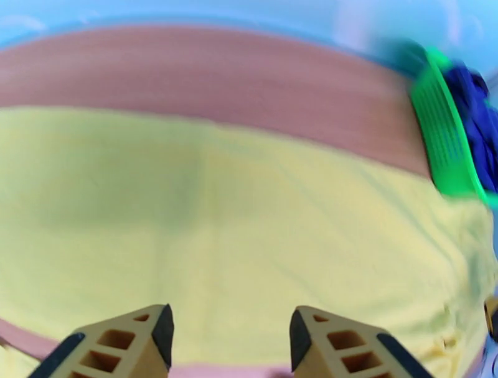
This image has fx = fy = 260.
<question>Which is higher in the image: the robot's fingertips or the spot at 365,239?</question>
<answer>the spot at 365,239</answer>
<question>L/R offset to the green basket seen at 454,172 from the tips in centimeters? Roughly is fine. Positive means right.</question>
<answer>+31</answer>
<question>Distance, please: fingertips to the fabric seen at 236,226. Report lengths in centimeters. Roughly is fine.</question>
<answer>13</answer>
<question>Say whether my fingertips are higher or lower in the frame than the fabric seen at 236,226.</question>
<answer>lower</answer>
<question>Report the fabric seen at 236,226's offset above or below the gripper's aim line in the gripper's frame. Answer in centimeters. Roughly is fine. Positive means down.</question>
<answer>+4</answer>
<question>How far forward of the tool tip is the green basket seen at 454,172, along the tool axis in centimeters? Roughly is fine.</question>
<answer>19</answer>
